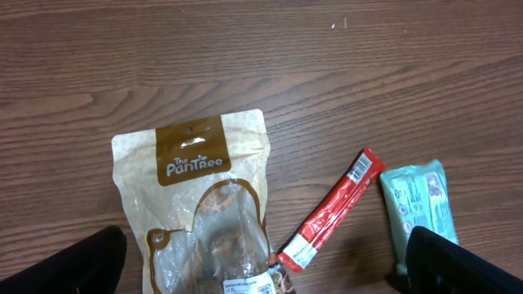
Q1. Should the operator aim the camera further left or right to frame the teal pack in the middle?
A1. Right

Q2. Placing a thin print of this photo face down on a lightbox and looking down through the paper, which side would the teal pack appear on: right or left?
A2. Left

